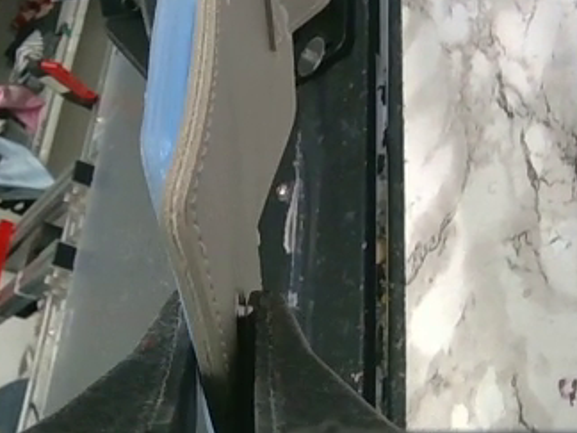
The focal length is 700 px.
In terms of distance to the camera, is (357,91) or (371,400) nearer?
(371,400)

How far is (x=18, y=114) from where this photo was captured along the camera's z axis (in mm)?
2213

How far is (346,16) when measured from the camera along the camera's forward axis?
1.579 feet

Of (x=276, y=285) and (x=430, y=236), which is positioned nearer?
(x=430, y=236)

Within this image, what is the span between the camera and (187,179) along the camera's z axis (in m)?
0.10

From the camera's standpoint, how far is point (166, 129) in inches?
4.15

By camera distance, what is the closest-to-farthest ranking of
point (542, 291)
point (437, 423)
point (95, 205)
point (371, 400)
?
1. point (542, 291)
2. point (437, 423)
3. point (371, 400)
4. point (95, 205)

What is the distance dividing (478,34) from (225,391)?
306 millimetres

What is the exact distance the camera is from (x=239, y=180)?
0.13 m

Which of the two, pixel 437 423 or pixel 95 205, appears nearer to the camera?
pixel 437 423

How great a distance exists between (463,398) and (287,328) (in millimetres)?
204

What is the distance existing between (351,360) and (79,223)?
0.58 m

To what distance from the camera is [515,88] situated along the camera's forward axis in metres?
0.34

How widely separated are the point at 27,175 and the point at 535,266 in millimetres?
1985

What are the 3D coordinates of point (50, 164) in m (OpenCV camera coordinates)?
(-0.771, -0.167, 2.231)

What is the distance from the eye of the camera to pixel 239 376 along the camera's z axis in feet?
0.39

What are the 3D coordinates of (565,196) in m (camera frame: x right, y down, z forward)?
(0.114, -0.008, 0.293)

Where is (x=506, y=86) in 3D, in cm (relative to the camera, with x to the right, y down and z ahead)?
(10.6, -6.3, 34.2)

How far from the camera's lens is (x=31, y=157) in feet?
6.89

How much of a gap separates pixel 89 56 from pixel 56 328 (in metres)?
1.98

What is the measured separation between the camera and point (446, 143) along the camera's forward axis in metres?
0.36

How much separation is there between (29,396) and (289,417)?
2.597 ft

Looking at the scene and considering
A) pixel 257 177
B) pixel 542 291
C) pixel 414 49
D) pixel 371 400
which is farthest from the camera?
pixel 414 49
